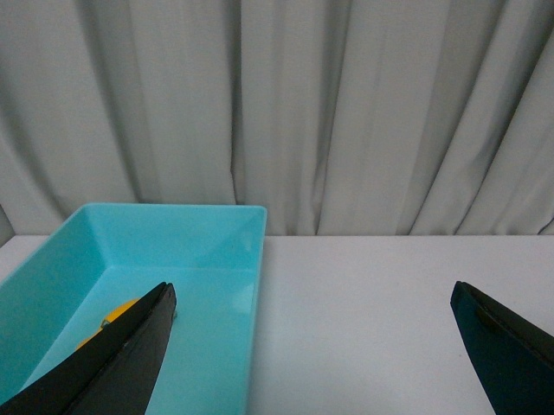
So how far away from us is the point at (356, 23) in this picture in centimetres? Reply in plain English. The camera is 36.3 cm from the point at (356, 23).
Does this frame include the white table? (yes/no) yes
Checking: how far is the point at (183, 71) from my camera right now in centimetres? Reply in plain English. Looks like 39.1 cm.
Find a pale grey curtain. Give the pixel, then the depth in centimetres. (346, 113), 42.0 cm
